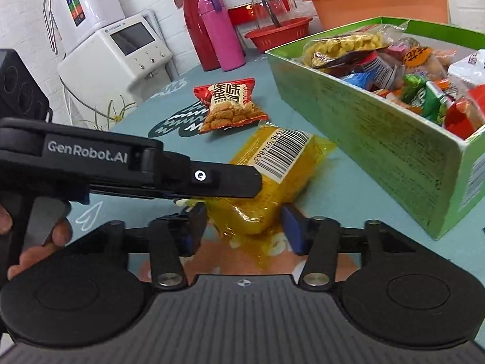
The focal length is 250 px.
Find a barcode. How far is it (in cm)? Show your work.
Location: (279, 152)
Opposite edges: (266, 140), (295, 161)
Apparent span = √((295 − 266)² + (161 − 140)²) = 36 px
Real span ≈ 2.0 cm
Distance = focal length × real span ÷ apparent span = 250 × 2.0 ÷ 36 = 13.9 cm
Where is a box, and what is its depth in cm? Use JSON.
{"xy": [438, 175], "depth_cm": 9.3}
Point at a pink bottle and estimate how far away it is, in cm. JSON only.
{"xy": [222, 32], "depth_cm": 55.0}
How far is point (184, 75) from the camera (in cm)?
78.9
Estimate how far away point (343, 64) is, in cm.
20.9
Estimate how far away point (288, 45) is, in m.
0.309
